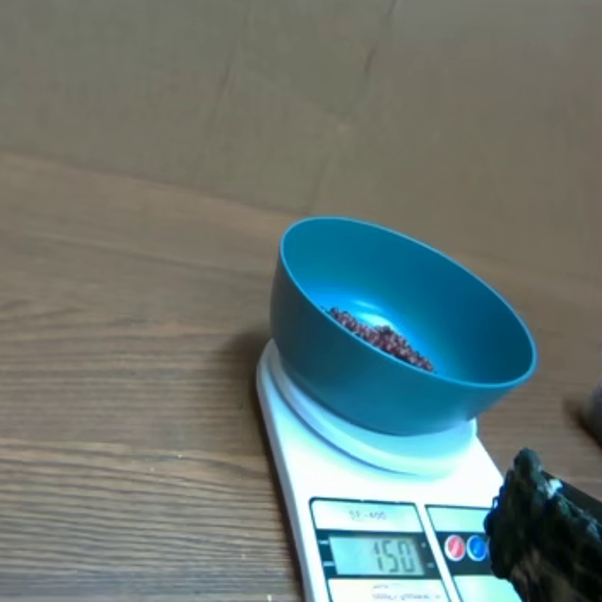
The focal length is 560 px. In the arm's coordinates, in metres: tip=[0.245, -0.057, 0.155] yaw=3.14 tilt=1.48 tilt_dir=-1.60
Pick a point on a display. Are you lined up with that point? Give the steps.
Display: pixel (368, 556)
Spot straight below the gripper: below the image
Error right in the image ~ 0.119 m
Error up in the image ~ 0.105 m
Image right, in the arm's axes = (cos(yaw), sin(yaw)) = (cos(3.14), sin(3.14)) = (-1.000, 0.002)
Image up, in the arm's axes = (-sin(yaw), cos(yaw)) = (-0.002, -1.000)
Move = error right * image right + error up * image up = 0.119 * (-1.000, 0.002) + 0.105 * (-0.002, -1.000) = (-0.119, -0.105) m
New position = tip + move = (0.245, -0.057) + (-0.119, -0.105) = (0.126, -0.162) m
Length of the move = sqrt((-0.119)**2 + (-0.105)**2) = 0.159 m
Lined up (within 0.02 m)? 0.159 >= 0.02, so no
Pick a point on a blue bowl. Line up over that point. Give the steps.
Blue bowl: pixel (356, 269)
Spot straight below the gripper: below the image
Error right in the image ~ 0.121 m
Error up in the image ~ 0.304 m
Image right, in the arm's axes = (cos(yaw), sin(yaw)) = (cos(3.14), sin(3.14)) = (-1.000, 0.002)
Image up, in the arm's axes = (-sin(yaw), cos(yaw)) = (-0.002, -1.000)
Move = error right * image right + error up * image up = 0.121 * (-1.000, 0.002) + 0.304 * (-0.002, -1.000) = (-0.122, -0.304) m
New position = tip + move = (0.245, -0.057) + (-0.122, -0.304) = (0.123, -0.361) m
Length of the move = sqrt((-0.122)**2 + (-0.304)**2) = 0.328 m
Lined up before the move (within 0.02 m)? 0.328 >= 0.02, so no
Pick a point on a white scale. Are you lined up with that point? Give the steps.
White scale: pixel (387, 496)
Spot straight below the gripper: below the image
Error right in the image ~ 0.136 m
Error up in the image ~ 0.142 m
Image right, in the arm's axes = (cos(yaw), sin(yaw)) = (cos(3.14), sin(3.14)) = (-1.000, 0.002)
Image up, in the arm's axes = (-sin(yaw), cos(yaw)) = (-0.002, -1.000)
Move = error right * image right + error up * image up = 0.136 * (-1.000, 0.002) + 0.142 * (-0.002, -1.000) = (-0.136, -0.142) m
New position = tip + move = (0.245, -0.057) + (-0.136, -0.142) = (0.109, -0.199) m
Length of the move = sqrt((-0.136)**2 + (-0.142)**2) = 0.197 m
Lined up (within 0.02 m)? 0.197 >= 0.02, so no
